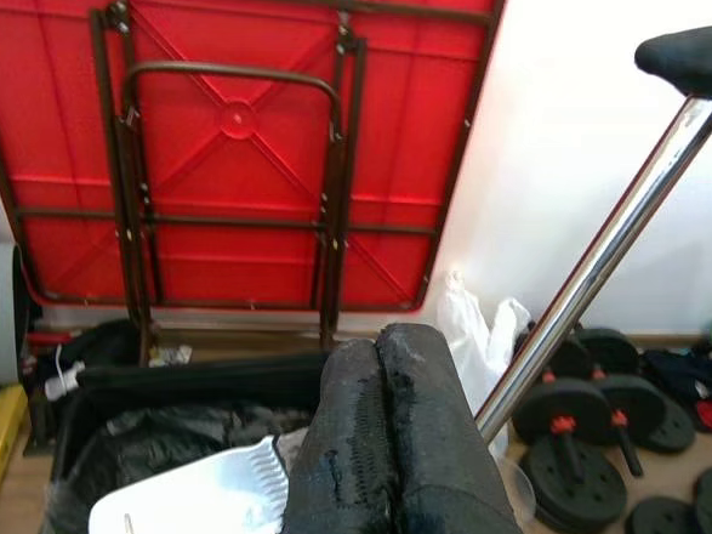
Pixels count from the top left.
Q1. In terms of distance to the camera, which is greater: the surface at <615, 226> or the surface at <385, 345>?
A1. surface at <615, 226>

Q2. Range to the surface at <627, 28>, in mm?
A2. 930

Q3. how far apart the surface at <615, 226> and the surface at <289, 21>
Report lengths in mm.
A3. 671

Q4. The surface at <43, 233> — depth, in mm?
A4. 962

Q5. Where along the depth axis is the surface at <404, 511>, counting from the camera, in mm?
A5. 67

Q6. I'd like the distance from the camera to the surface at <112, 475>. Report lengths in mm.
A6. 756

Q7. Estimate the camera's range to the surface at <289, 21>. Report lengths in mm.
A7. 794

